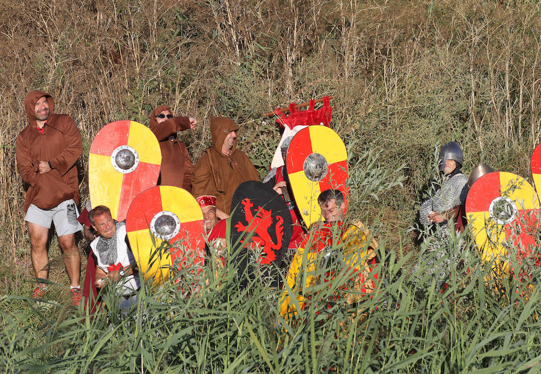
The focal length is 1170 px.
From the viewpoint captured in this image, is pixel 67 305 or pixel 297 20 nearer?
pixel 67 305

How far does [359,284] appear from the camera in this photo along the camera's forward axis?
6.08m

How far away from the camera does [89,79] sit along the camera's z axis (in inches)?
476

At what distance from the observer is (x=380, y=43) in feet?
45.6

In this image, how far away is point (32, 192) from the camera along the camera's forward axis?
934 centimetres

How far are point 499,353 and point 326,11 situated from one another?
9730 mm

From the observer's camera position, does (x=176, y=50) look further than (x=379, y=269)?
Yes

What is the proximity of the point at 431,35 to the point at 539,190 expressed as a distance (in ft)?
19.7

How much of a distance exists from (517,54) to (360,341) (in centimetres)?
887

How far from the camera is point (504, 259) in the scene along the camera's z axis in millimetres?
6477

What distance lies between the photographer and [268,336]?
217 inches

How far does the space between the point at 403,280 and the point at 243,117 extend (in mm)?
6188

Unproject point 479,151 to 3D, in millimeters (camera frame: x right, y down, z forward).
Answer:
(2165, -367, 12102)

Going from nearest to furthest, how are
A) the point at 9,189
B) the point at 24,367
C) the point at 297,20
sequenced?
the point at 24,367 → the point at 9,189 → the point at 297,20

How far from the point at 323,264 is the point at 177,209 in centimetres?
155

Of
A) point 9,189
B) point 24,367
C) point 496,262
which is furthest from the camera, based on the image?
point 9,189

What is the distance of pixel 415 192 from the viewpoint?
459 inches

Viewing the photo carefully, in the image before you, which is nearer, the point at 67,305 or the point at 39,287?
the point at 67,305

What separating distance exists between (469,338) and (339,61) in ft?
26.4

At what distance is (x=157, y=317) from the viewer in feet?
18.1

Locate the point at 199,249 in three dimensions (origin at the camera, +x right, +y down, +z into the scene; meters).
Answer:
(-0.42, 0.37, 6.97)

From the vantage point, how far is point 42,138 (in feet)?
31.0

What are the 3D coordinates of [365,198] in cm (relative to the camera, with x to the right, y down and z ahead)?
(80, 10, 987)
